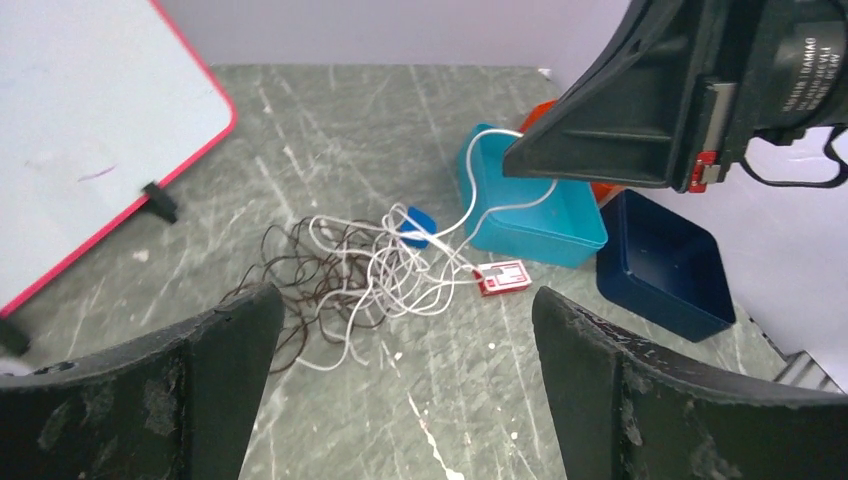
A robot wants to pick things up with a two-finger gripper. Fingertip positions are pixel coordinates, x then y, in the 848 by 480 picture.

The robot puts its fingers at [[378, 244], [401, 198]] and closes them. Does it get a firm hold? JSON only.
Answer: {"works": false, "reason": "slips"}

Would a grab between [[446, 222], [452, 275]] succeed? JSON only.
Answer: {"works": false, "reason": "misses"}

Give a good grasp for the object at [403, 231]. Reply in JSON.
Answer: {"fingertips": [[382, 221], [441, 239]]}

